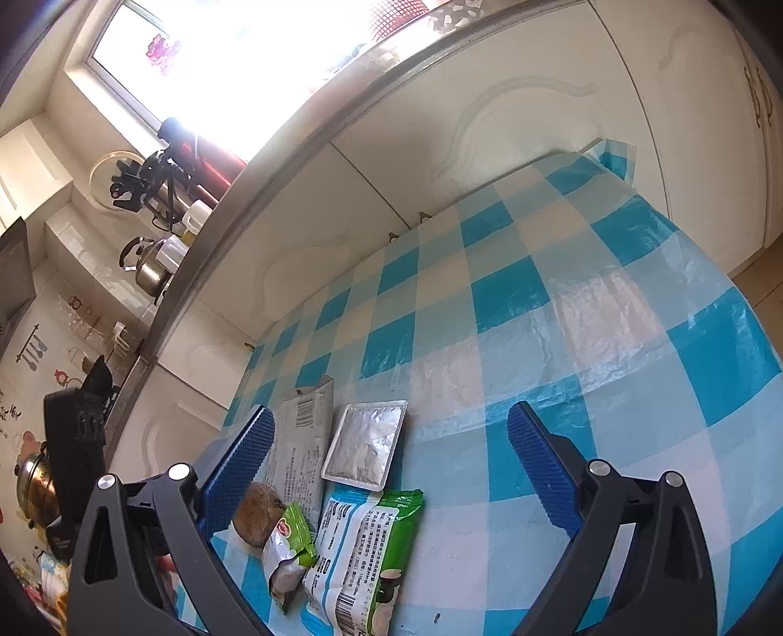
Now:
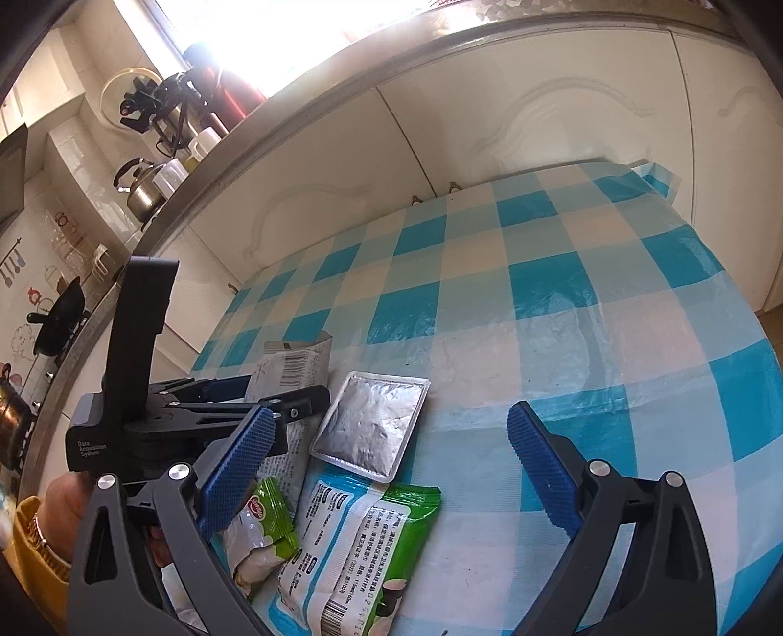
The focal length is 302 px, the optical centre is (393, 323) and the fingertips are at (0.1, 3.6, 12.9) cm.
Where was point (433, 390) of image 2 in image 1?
[412, 408]
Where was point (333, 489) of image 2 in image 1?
[340, 502]
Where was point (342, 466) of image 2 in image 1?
[346, 483]
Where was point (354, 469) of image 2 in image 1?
[354, 483]
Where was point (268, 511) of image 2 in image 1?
[293, 530]
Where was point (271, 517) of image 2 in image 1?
[295, 534]
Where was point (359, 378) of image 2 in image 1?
[354, 409]
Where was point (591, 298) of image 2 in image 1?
[543, 297]
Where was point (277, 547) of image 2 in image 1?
[300, 558]
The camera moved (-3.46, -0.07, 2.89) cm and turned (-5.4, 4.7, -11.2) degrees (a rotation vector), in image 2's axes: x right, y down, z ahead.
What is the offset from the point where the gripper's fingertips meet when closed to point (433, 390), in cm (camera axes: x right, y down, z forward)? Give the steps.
Same point in image 1: (412, 408)
Lens distortion: small
Without the rotation = (412, 408) rotated by (5.4, -4.7, 11.2) degrees = (373, 378)
Shift in x = 373 − 433 = -60 px
Pixels from centre = 373 − 393 = -20 px
Depth = (focal length × move right − pixels from centre × move ahead) / shift = (302 × (-3.46) − (-20) × 2.89) / (-60) = (-1044.92 − (-57.8)) / (-60) = -987.12 / (-60) = 16.5 cm
Right of the camera = (x − centre x) × depth / focal length = (433 − 393) × 16.5 / 302 = 2.2 cm
Down from the camera = (y − centre y) × depth / focal length = (390 − 323) × 16.5 / 302 = 3.7 cm
From the fingertips = (right, down, depth) − fingertips = (2.2, 3.7, 16.5) − (0.1, 3.6, 12.9) = (2.1, 0.1, 3.6) cm
Would closing now pinch that exact spot? no
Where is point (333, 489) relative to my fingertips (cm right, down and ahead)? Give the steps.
Same point in image 1: (340, 502)
Lens distortion: too large to triangulate
Estimated depth ≈ 14.0 cm
Right of the camera ≈ -3.1 cm
Down from the camera ≈ 8.8 cm
From the fingertips = (right, down, depth) − fingertips = (-3.1, 8.8, 14.0) − (0.1, 3.6, 12.9) = (-3.2, 5.2, 1.1) cm
Would closing now pinch that exact spot? no
